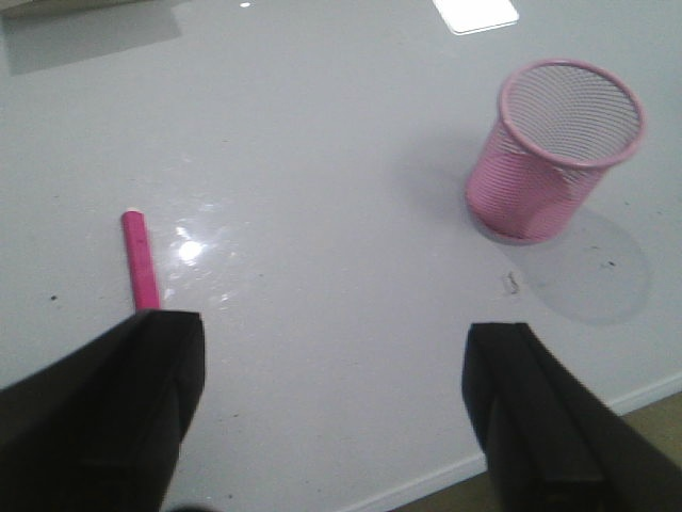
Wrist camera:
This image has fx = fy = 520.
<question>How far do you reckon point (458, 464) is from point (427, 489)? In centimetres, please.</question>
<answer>2.3 cm</answer>
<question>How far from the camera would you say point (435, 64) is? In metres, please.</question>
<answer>0.474 m</answer>
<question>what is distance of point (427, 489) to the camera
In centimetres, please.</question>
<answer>30.2 cm</answer>
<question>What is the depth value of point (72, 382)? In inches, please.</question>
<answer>3.2 in</answer>
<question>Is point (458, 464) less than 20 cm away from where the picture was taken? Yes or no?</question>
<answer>no</answer>
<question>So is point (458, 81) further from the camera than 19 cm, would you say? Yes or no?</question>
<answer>yes</answer>
